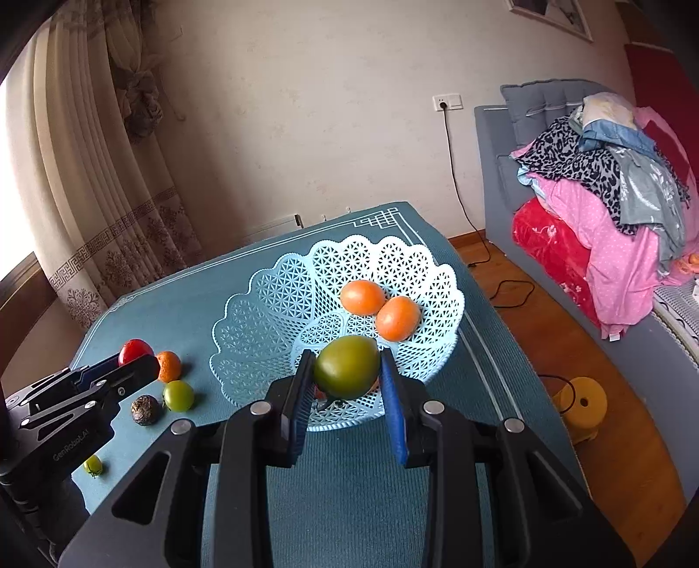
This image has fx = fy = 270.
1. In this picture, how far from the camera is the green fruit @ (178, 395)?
0.219 metres
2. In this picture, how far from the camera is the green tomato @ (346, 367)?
0.108 metres
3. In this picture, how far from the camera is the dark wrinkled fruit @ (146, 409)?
0.216 metres
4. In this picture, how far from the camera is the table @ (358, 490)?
0.145 metres
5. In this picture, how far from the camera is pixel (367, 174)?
1.342 metres
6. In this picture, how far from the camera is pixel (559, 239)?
0.911 metres
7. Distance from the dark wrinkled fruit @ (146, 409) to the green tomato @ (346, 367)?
0.269 metres
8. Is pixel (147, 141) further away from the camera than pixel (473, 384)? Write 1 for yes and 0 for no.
1
